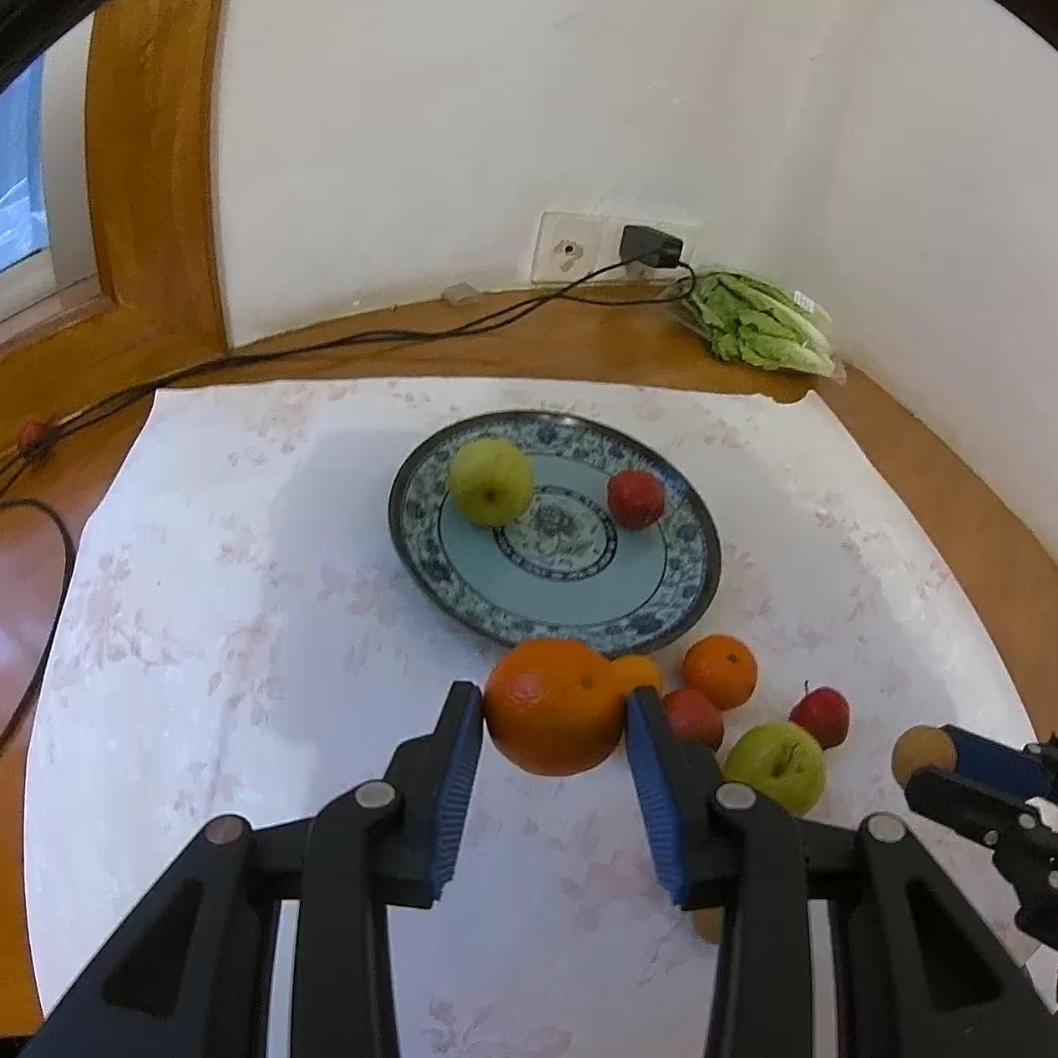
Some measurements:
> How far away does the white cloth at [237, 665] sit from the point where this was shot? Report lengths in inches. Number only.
7.6
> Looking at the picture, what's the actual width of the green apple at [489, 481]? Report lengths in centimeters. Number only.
4.3
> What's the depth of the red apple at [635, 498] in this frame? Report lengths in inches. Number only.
10.5
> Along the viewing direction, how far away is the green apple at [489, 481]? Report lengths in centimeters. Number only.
24.1
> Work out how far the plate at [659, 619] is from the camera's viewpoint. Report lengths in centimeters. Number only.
24.2
